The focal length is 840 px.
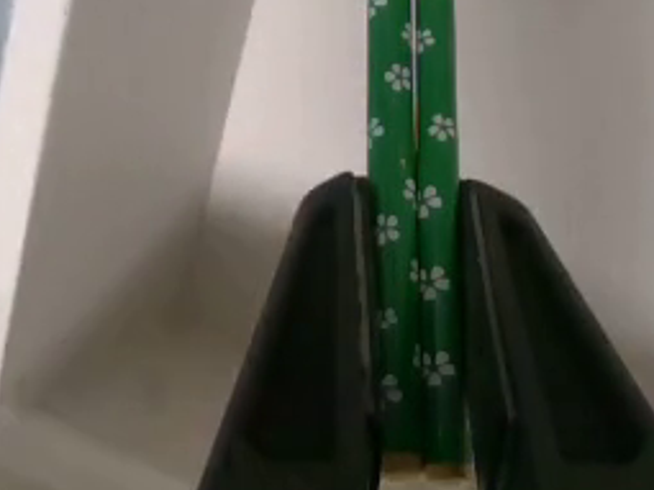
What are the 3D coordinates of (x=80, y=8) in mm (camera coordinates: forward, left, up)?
(264, 77, 74)

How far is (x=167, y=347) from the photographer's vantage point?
0.359 m

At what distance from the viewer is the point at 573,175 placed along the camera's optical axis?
342mm

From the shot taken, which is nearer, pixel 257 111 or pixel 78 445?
pixel 78 445

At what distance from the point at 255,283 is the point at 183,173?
60 mm

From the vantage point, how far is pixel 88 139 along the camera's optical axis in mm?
290

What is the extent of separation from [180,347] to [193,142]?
0.288ft

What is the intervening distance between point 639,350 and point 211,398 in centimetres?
17.5

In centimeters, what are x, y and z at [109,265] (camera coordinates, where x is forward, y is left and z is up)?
(32.5, 8.3, -0.8)

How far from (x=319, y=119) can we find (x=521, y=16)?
96 millimetres

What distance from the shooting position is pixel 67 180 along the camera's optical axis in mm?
289

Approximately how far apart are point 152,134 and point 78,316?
0.244 ft

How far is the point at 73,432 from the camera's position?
0.285 m

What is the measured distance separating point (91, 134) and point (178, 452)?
113 millimetres

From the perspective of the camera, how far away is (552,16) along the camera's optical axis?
33.7 cm

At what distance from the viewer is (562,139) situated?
34.2cm

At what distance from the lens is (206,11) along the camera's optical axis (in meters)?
0.331

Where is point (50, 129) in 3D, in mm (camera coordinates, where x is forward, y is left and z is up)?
(270, 88, 37)

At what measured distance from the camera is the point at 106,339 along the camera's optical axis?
1.103ft
